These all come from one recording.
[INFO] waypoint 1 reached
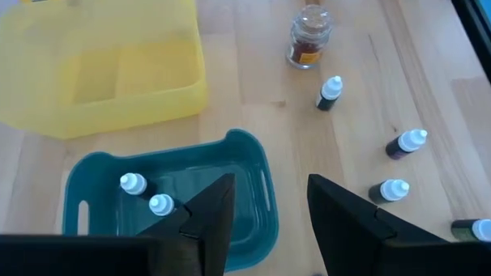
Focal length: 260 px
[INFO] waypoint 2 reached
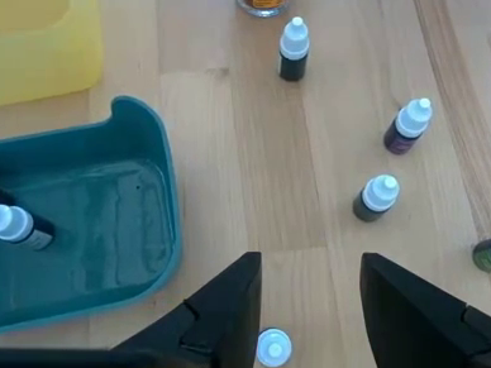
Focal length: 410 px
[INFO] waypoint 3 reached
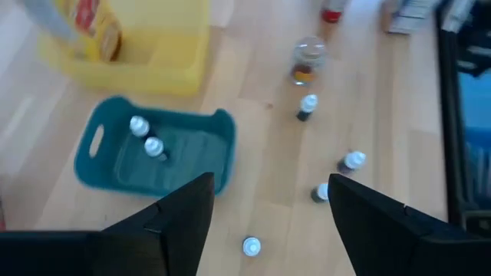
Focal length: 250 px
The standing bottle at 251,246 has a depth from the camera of 240 mm.
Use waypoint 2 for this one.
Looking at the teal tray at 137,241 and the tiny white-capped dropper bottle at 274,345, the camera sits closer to the tiny white-capped dropper bottle.
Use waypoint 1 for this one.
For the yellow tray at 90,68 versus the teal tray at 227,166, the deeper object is the yellow tray.
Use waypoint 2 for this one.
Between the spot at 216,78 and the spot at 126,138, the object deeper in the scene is the spot at 216,78.
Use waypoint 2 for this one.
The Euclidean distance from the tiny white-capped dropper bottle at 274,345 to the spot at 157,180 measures 124 mm.
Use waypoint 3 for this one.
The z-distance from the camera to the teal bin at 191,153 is 311 mm.
